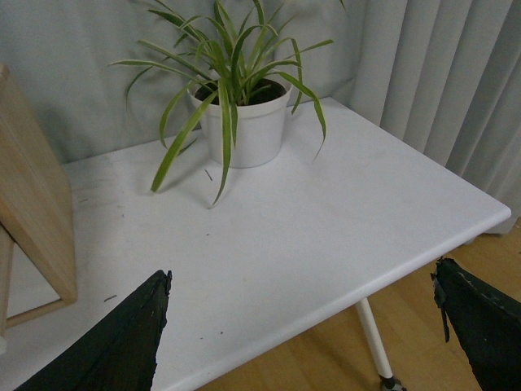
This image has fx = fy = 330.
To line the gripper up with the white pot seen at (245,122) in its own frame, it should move 3 cm left and 8 cm down.
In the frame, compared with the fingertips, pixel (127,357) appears lower.
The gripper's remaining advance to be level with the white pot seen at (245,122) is 43 cm.
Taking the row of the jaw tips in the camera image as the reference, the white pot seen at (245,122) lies above it.
